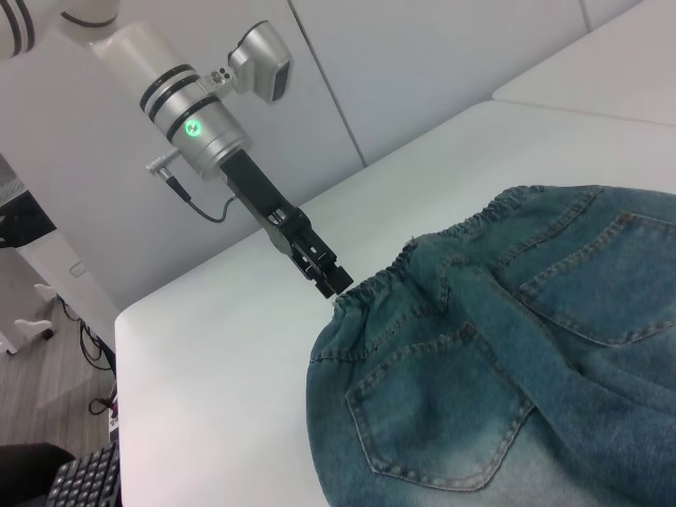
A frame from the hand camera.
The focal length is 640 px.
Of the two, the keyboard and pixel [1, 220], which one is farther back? Pixel [1, 220].
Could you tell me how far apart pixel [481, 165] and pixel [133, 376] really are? Roughly 447 mm.
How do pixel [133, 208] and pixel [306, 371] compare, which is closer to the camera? Pixel [306, 371].
